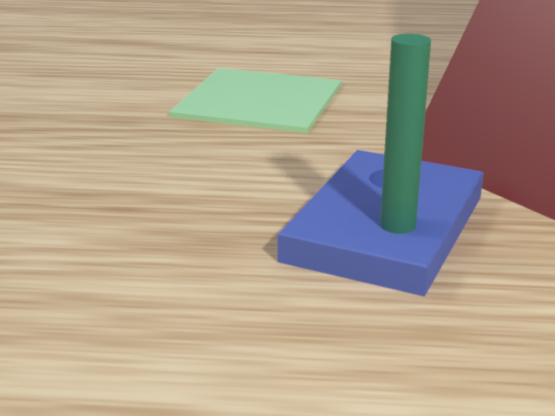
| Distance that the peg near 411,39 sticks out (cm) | 5 |
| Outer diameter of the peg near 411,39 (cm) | 1 |
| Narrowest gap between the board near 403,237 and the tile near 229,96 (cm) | 4 |
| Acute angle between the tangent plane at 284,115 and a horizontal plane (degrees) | 0 |
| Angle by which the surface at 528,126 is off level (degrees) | 57 |
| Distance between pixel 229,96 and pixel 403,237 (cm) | 14 |
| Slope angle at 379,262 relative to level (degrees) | 89 |
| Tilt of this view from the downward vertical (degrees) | 63 |
